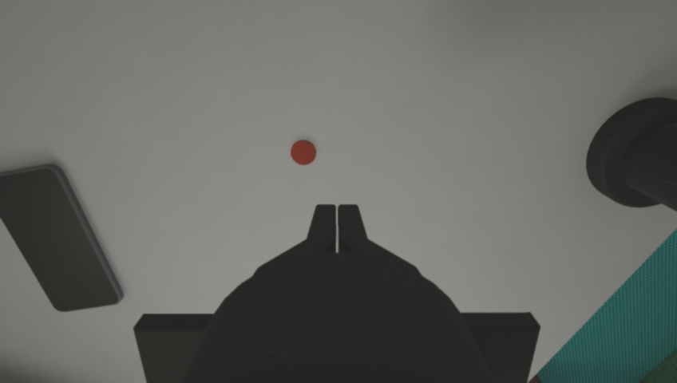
Q1. What distance is the coin at pixel (303, 152) from the camera at? I need it in cm. Round it.
A1. 31 cm

Q2. In terms of distance from the camera, does the phone at pixel (57, 238) exceed point (383, 22)? (Y/N)
A2. Y

Q3. Can you tell how far point (519, 219) is from the camera? I need it in cm. Round it.
A3. 34 cm

Q4. Say whether point (301, 13) is located less than 70 cm from the camera that shot this. (Y/N)
A4. Y

Q5. is the camera less than 10 cm away from point (294, 226)
(Y/N)
A5. N

Q6. depth from camera for point (495, 88)
I need it in cm. Round it.
A6. 30 cm

Q7. does point (479, 233) sit further than 10 cm away from the lens
(Y/N)
A7. Y

